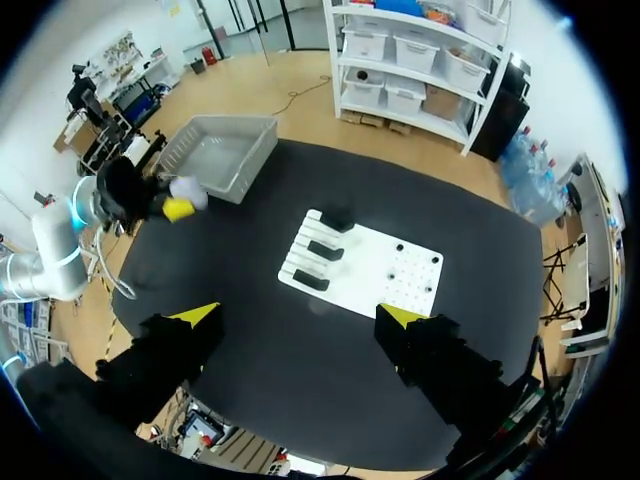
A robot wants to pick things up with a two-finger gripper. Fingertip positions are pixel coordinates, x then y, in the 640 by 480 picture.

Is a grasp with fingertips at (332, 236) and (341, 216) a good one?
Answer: Yes

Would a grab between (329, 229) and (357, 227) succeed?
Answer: No

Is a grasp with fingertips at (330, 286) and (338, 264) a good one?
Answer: No

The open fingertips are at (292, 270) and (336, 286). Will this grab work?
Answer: Yes

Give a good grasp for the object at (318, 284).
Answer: [[307, 293], [316, 272]]

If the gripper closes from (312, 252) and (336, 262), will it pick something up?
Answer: No

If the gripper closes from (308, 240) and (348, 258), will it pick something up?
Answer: Yes

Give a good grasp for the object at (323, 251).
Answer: [[321, 263], [329, 244]]

